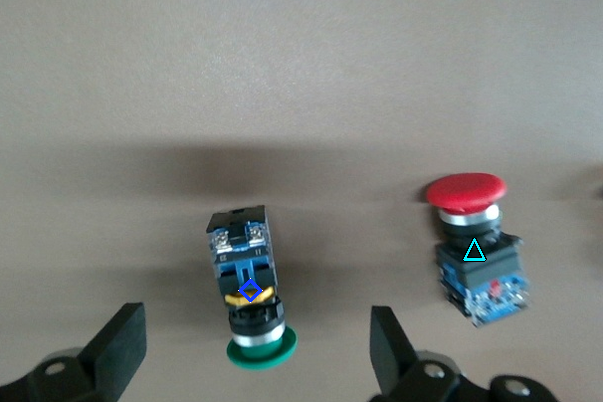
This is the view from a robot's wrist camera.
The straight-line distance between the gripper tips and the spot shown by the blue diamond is 2.3 centimeters.
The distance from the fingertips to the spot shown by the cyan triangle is 12.2 centimeters.
